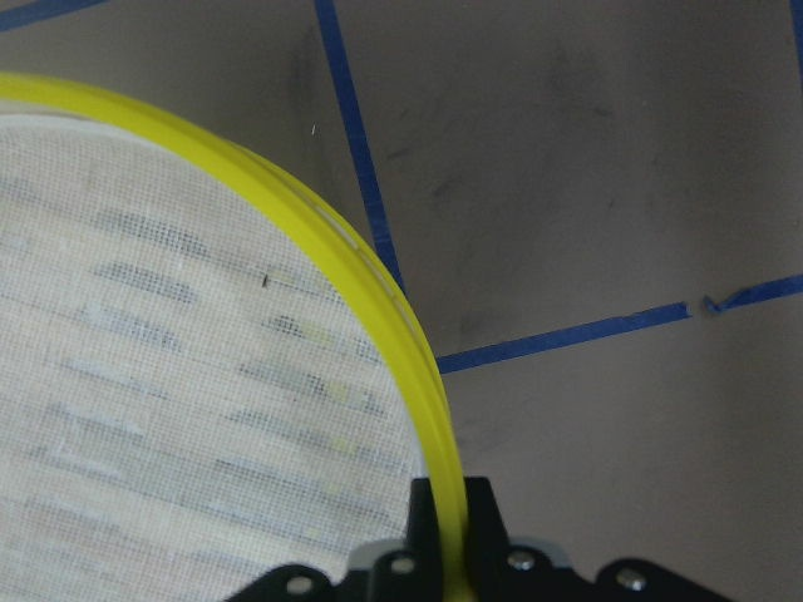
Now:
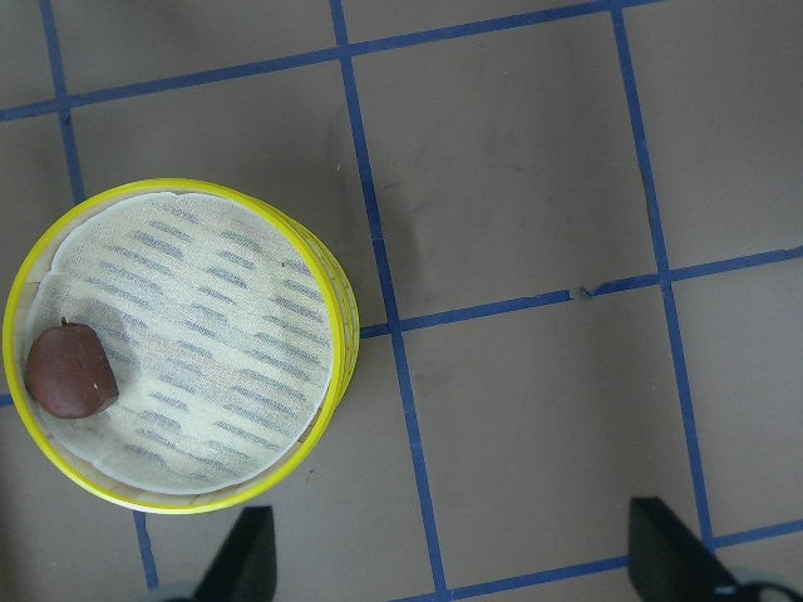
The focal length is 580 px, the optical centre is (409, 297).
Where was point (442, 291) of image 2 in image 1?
[487, 315]
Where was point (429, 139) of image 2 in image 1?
[457, 73]
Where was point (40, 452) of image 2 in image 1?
out of view
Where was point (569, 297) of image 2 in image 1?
[685, 314]
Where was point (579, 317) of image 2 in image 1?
[700, 344]
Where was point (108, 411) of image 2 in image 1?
out of view
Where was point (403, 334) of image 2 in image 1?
hidden
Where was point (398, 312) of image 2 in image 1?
hidden
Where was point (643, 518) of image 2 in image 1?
on the gripper
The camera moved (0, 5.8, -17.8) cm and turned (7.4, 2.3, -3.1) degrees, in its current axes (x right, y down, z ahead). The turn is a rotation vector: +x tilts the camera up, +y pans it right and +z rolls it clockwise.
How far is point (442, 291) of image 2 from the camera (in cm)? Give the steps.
Match in image 1: (487, 315)
Lens distortion: small
Without the rotation = (487, 315) rotated by (-7.4, -2.3, 3.1) degrees = (461, 394)
Shift in y = 394 − 291 = 103 px
Pixels from centre = 394 − 297 = 97 px
Depth = (focal length × move down − pixels from centre × move ahead) / shift = (580 × 5.8 − 97 × (-17.8)) / 103 = (3364 − (-1726.6)) / 103 = 5090.6 / 103 = 49.4 cm
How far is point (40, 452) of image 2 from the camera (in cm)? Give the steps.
Match in image 1: out of view, so can't triangulate
Depth by eye ≈ 49.4 cm
